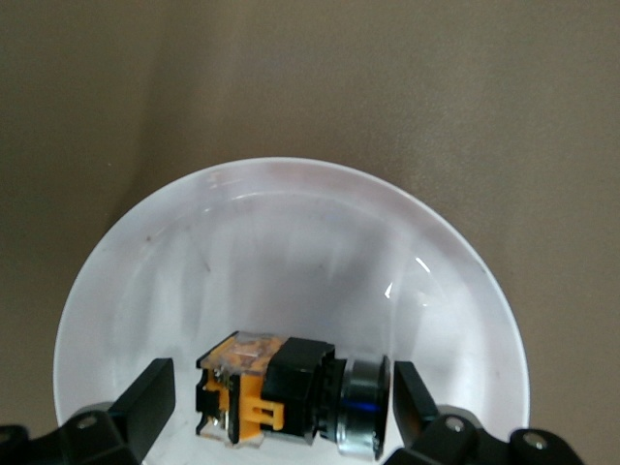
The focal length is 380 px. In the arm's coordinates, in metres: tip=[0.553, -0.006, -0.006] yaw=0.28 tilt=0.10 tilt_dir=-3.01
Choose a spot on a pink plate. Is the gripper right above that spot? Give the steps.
Pink plate: at (291, 252)
Where the gripper would land: (287, 370)
Error right in the picture ≈ 0.004 m
Error up in the picture ≈ 0.053 m
Picture right, in the arm's axes = (cos(yaw), sin(yaw)) = (cos(0.28), sin(0.28)) = (0.961, 0.276)
Picture up, in the arm's axes = (-sin(yaw), cos(yaw)) = (-0.276, 0.961)
Move = error right × picture right + error up × picture up = 0.004 × (0.961, 0.276) + 0.053 × (-0.276, 0.961) = (-0.011, 0.052) m
Goal = tip + move = (0.553, -0.006) + (-0.011, 0.052) = (0.542, 0.046) m
Length of the move = √((-0.011)² + 0.052²) = 0.053 m
Lined up (within 0.02 m)? 0.053 ≥ 0.02, so no
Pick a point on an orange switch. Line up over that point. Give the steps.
Orange switch: at (291, 389)
Where the gripper would land: (287, 370)
Error right in the picture ≈ 0.007 m
Error up in the picture ≈ 0.011 m (measured in the arm's xy plane; from this camera angle, the point appears below the landing spot)
Picture right, in the arm's axes = (cos(yaw), sin(yaw)) = (cos(0.28), sin(0.28)) = (0.961, 0.276)
Picture up, in the arm's axes = (-sin(yaw), cos(yaw)) = (-0.276, 0.961)
Move = error right × picture right + error up × picture up = 0.007 × (0.961, 0.276) + 0.011 × (-0.276, 0.961) = (0.004, 0.013) m
Goal = tip + move = (0.553, -0.006) + (0.004, 0.013) = (0.557, 0.007) m
Length of the move = √(0.004² + 0.013²) = 0.014 m
Lined up already (within 0.02 m)? 0.014 < 0.02, so yes
